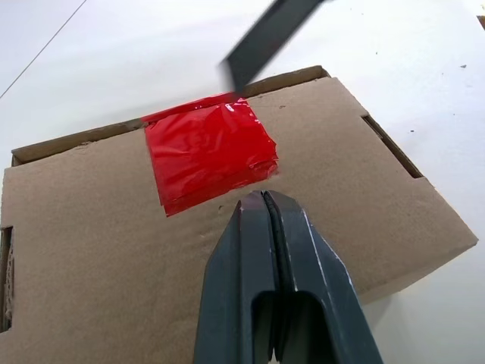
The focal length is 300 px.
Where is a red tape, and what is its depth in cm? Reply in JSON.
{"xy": [211, 148], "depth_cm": 11.7}
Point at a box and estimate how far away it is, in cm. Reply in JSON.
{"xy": [107, 280], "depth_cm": 9.2}
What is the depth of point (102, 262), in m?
0.095
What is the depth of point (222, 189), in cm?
10.7
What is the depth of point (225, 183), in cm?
10.8
